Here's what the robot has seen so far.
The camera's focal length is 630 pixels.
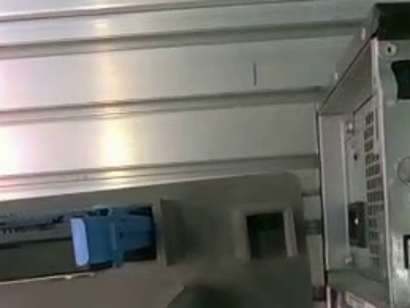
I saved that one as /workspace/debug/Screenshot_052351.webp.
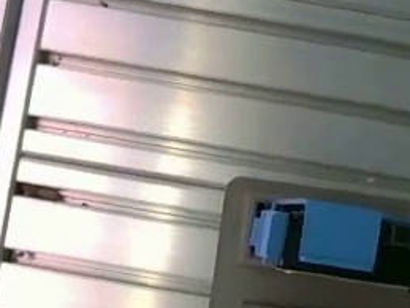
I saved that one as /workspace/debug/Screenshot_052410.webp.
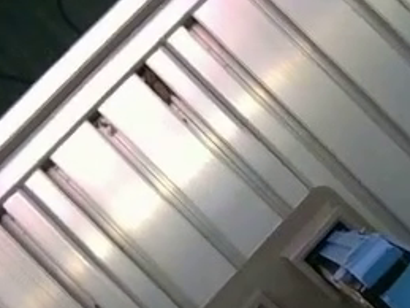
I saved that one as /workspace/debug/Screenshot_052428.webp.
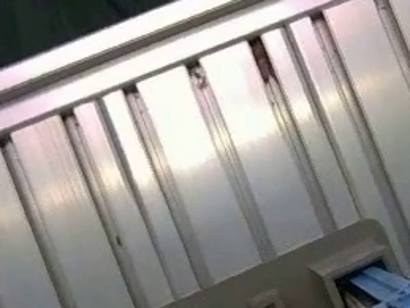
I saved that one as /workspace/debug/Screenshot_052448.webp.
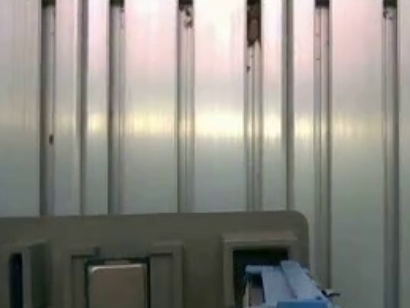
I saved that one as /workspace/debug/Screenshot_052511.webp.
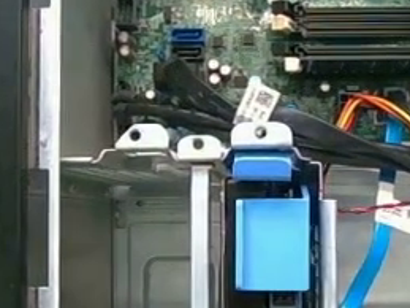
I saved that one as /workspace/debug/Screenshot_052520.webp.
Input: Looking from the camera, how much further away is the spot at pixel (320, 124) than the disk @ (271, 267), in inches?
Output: The gap is 2.9in.
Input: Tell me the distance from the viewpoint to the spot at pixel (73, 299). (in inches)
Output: The spot at pixel (73, 299) sits about 10.1in away.
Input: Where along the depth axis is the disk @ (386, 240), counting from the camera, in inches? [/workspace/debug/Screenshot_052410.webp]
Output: About 8.3in from the camera.
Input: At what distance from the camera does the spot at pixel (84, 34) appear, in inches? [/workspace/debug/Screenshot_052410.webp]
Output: Approximately 15.4in.
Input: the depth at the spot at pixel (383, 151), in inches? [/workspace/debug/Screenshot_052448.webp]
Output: 14.5in from the camera.
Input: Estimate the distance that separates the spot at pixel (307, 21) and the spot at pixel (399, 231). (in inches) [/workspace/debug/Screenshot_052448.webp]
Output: That's roughly 5.4in.
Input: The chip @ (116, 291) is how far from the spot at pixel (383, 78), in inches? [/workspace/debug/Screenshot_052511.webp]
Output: Around 7.7in.
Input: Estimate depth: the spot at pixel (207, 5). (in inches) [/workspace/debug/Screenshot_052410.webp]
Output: That's 15.2in.
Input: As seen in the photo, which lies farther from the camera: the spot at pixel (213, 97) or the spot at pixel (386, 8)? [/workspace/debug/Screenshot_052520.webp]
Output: Looks like the spot at pixel (386, 8).
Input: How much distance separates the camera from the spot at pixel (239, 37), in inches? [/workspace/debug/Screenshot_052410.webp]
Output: The spot at pixel (239, 37) sits about 15.1in away.
